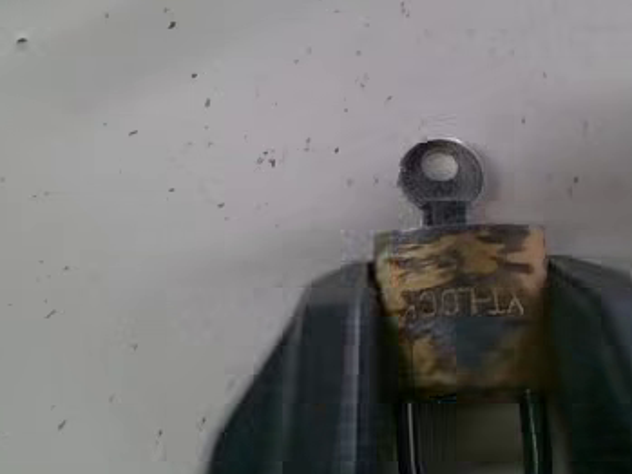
Of the point at column 78, row 18 and the key at pixel column 439, row 180, nearest the camera position is the key at pixel column 439, row 180.
Measured from the camera, the point at column 82, row 154 is 124 mm away.
The vector from the point at column 82, row 154 to the key at pixel column 439, row 180 has a length of 60 mm.
The distance from the camera to the point at column 105, row 330 is 111 mm.
From the viewpoint of this photo, the point at column 138, row 346 is 109 mm away.
Looking through the camera, the point at column 58, row 360 is about 110 mm away.
The camera's distance to the point at column 493, row 384 comes out to 84 mm.
